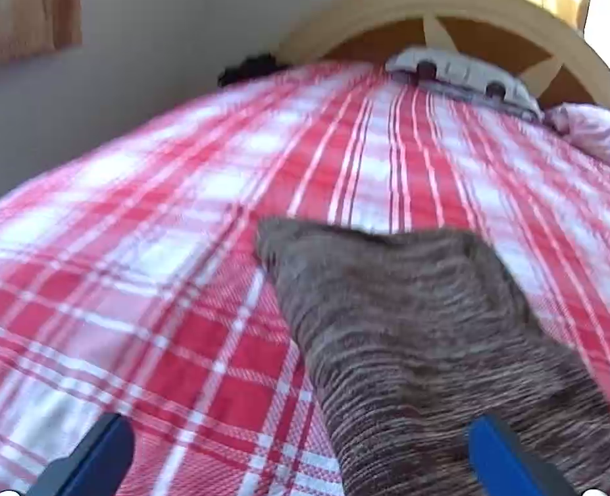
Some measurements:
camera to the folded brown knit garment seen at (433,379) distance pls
196mm.
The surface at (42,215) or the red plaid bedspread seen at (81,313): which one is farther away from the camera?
The surface at (42,215) is further.
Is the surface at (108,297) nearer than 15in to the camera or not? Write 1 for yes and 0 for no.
1
